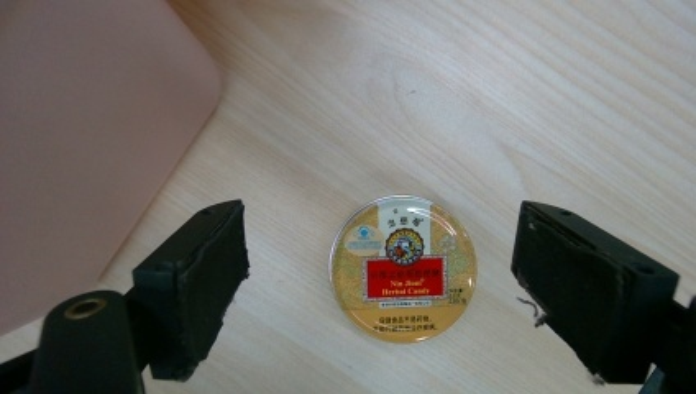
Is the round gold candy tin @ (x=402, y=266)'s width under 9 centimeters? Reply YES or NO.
YES
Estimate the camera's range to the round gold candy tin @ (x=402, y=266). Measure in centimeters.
Estimated at 17 centimeters.
